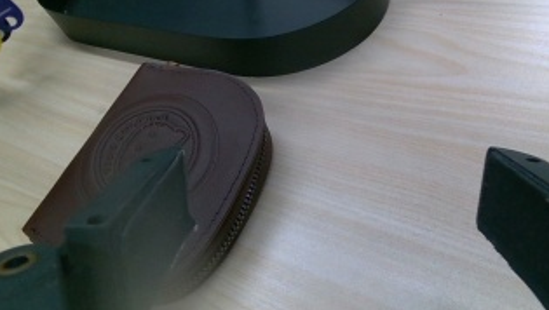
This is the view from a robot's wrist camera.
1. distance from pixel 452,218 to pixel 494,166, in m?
about 0.075 m
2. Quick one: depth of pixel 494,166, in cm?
about 8.7 cm
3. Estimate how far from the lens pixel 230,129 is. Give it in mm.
about 171 mm
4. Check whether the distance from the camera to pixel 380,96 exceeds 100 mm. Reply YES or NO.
YES
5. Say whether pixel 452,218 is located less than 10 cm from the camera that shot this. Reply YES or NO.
NO
